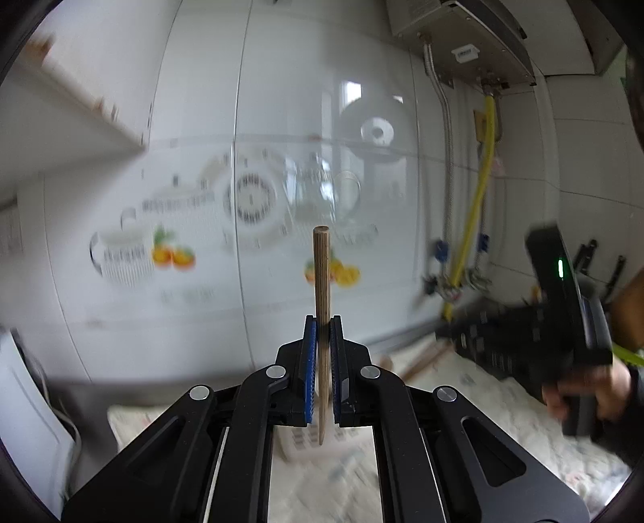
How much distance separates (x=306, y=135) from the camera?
13.13 inches

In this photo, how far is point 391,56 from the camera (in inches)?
13.84

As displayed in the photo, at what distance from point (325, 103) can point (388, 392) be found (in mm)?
390

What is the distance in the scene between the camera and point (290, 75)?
0.298m

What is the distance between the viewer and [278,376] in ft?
0.247

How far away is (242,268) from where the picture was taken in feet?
1.118

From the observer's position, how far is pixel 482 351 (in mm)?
157

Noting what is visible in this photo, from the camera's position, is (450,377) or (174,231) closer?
(174,231)

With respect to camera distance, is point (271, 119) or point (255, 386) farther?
point (271, 119)

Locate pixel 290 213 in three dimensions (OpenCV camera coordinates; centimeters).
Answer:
(-5.0, -6.7, 35.2)

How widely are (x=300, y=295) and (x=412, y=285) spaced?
0.787 feet

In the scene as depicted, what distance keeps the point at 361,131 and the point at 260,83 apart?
0.180 metres

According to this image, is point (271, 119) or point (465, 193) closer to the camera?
point (271, 119)

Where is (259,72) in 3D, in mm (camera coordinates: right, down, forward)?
(-96, -276, 278)

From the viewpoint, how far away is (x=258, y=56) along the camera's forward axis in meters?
0.269

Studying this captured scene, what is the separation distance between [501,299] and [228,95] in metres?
0.793

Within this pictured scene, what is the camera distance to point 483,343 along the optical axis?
16.6cm

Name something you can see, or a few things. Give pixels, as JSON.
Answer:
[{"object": "upright chopstick", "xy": [322, 277]}]
